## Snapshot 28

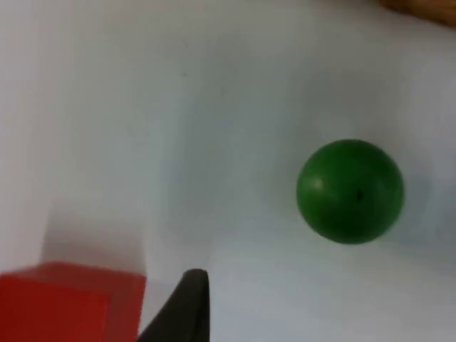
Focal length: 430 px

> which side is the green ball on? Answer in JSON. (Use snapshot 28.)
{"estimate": "right"}
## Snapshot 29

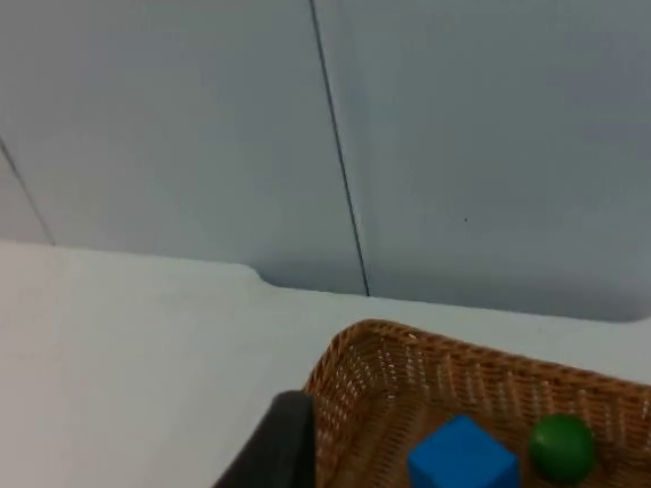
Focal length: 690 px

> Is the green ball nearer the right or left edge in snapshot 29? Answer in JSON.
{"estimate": "right"}
